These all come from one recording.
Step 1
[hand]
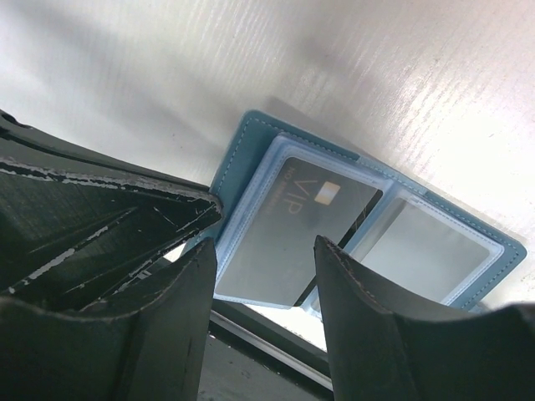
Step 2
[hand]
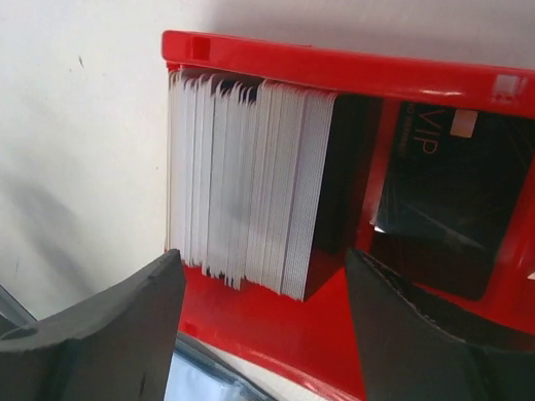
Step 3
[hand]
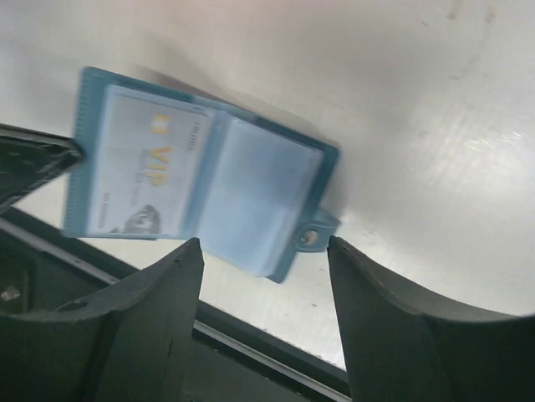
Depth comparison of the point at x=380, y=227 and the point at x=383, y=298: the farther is the point at x=380, y=227.
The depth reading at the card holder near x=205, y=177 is 0.214 metres.
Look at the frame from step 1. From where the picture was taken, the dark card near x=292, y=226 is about 0.153 metres away.
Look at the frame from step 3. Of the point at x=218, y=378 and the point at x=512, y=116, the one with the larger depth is the point at x=218, y=378.
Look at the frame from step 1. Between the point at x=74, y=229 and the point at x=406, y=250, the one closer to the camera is the point at x=74, y=229.
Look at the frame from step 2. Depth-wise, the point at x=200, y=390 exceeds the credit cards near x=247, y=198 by 0.129 metres.
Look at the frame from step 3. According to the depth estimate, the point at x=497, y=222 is 0.187 metres from the camera.
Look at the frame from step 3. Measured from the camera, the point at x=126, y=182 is 0.191 metres away.
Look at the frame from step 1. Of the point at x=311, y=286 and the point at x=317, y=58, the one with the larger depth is the point at x=311, y=286.
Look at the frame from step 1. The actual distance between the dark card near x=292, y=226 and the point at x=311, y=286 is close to 0.044 metres.
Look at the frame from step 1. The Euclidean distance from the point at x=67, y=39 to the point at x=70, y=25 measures 0.007 metres.
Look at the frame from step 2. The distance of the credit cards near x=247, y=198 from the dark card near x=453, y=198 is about 0.090 metres.
